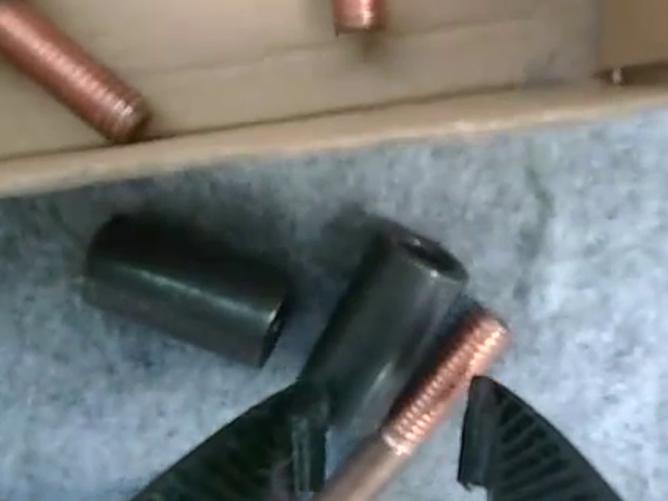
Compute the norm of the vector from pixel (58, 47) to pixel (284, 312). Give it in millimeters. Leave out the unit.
58
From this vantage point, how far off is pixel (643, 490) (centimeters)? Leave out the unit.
13.1
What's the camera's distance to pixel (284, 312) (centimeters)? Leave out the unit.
13.0
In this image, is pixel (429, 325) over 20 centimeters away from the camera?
nope
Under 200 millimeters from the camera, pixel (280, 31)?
yep
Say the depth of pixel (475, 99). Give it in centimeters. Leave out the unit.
10.8
